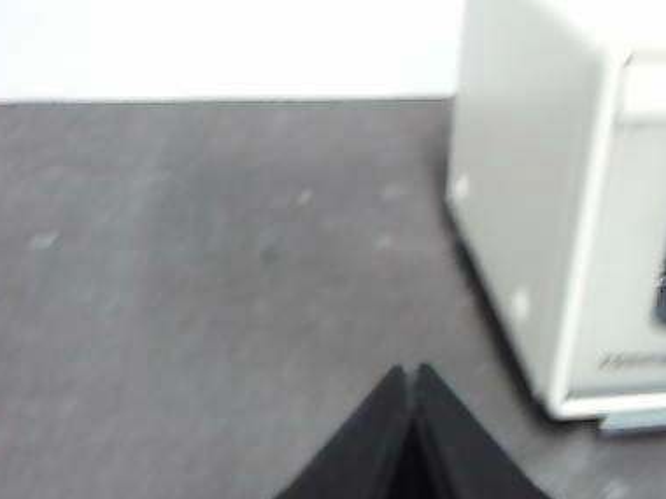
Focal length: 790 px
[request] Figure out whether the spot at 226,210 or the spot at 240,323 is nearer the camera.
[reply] spot at 240,323
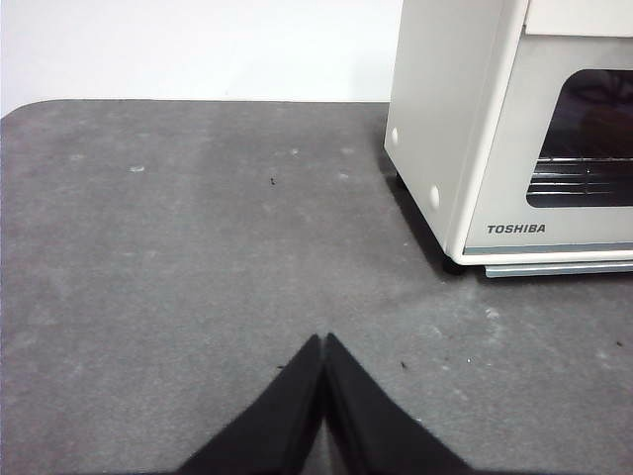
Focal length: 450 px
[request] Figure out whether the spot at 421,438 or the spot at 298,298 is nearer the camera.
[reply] spot at 421,438
